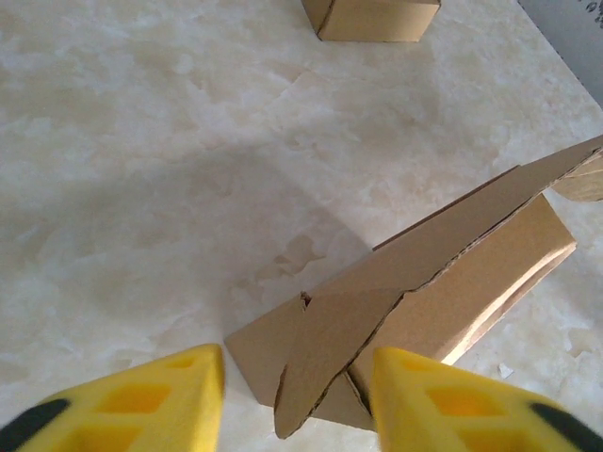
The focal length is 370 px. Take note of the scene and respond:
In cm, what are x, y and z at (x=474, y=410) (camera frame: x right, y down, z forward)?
(3.4, 3.4, 7.0)

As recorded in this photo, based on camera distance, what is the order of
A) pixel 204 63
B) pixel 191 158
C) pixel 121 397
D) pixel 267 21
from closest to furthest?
pixel 121 397
pixel 191 158
pixel 204 63
pixel 267 21

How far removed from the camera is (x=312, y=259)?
0.31m

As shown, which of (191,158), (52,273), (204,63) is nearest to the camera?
(52,273)

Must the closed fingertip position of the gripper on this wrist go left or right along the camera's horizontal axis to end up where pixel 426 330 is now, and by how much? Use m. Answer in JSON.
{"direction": "right", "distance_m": 0.049}

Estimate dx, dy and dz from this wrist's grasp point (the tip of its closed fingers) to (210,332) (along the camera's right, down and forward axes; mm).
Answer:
(-60, 39, 166)

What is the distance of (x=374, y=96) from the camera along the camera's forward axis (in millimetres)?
408

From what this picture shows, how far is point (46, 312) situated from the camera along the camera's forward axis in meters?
0.23

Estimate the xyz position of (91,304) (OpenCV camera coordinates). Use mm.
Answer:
(-134, 50, 242)

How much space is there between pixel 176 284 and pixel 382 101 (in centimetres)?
29.6

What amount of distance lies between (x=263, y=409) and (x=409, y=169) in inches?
10.49

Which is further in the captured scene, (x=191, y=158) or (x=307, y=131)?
(x=307, y=131)

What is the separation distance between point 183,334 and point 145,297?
0.04 m

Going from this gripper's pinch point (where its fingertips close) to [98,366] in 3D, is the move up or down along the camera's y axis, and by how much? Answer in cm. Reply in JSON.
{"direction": "down", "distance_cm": 5.2}

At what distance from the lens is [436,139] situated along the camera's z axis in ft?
1.36

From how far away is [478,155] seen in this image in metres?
0.43

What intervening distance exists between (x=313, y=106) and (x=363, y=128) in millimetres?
57

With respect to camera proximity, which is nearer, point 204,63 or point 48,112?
point 48,112

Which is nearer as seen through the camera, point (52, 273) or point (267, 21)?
point (52, 273)

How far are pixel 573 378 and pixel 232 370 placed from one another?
330 millimetres

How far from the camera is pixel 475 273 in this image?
159mm

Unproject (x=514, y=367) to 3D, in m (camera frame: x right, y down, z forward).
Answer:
(0.201, 0.127, 0.335)

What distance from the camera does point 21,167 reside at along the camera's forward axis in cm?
25.9

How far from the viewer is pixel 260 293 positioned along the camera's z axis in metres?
0.28

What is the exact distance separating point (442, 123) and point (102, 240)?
0.38 m

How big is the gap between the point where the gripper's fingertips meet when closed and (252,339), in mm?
143

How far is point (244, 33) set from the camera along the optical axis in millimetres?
379
